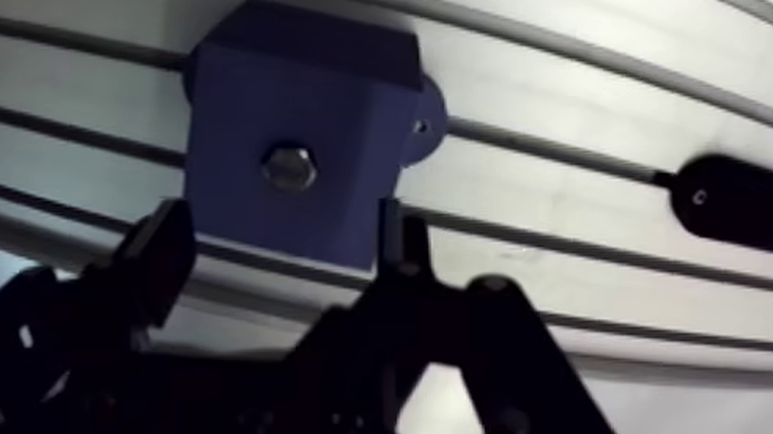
Looking through the camera, the bolt @ x=288, y=167 is about two hundred two millimetres away.
The real width of the bolt @ x=288, y=167 is roughly eighteen millimetres.
